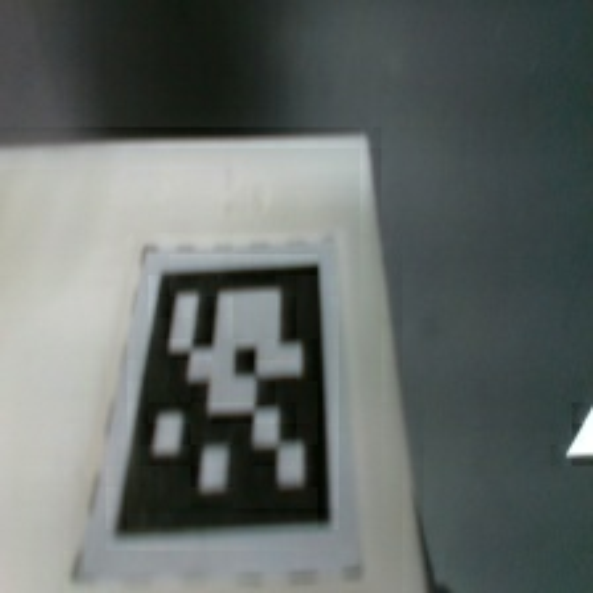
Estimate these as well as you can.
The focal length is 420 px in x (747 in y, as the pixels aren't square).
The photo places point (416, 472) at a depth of 0.23 m.
